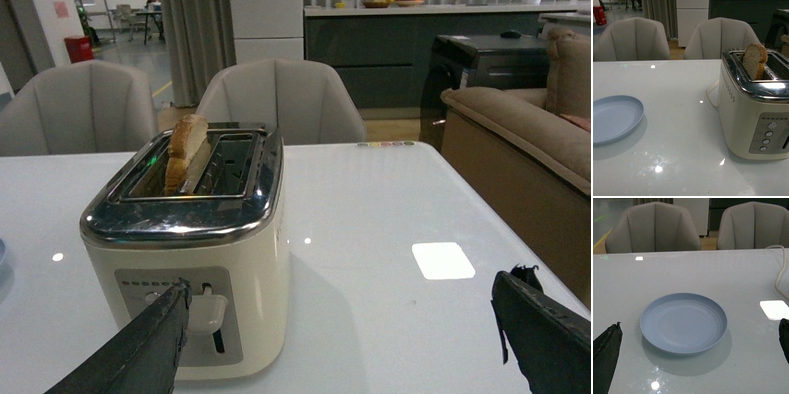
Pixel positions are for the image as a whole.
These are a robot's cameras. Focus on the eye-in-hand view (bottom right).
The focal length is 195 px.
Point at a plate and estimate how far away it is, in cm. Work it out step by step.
Pixel: (683, 322)
Endpoints: (640, 324), (726, 324)
Size in the image = 726 - 640 = 86 px
Physical size ~ 19.4 cm
Distance from the camera = focal length * physical size / size in the image = 195 * 19.4 / 86 = 44.0 cm
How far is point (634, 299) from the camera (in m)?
0.557
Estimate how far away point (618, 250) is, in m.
0.967
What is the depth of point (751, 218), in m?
1.033
